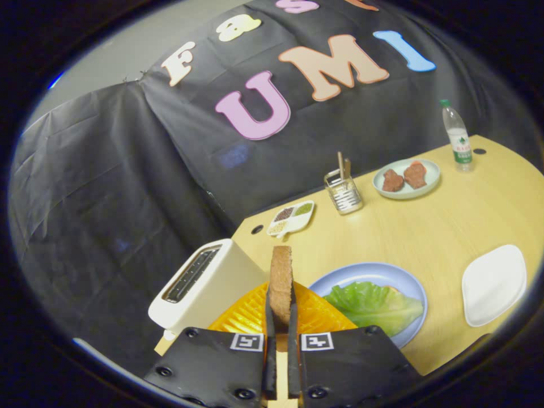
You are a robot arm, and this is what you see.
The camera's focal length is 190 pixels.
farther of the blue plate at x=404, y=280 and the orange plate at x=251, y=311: the blue plate
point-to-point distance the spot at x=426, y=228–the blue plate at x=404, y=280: 15.2 cm
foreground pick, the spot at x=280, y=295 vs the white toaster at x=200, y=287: the spot at x=280, y=295
